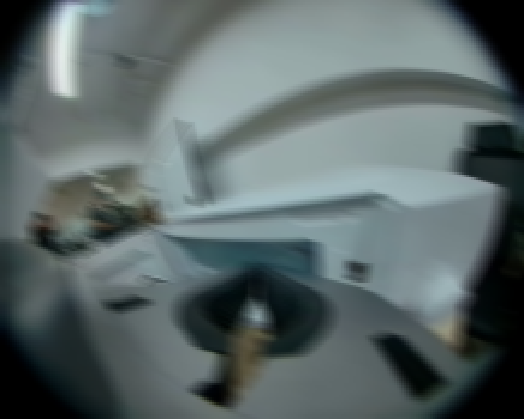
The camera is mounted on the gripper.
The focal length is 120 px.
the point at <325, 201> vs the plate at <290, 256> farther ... The plate at <290, 256>.
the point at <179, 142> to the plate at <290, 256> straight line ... 124 centimeters.
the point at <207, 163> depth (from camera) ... 121 centimeters.
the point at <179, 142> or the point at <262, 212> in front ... The point at <262, 212>.
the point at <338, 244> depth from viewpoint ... 9 centimeters.
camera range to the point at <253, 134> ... 87 centimeters.
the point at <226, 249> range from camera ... 38 centimeters.
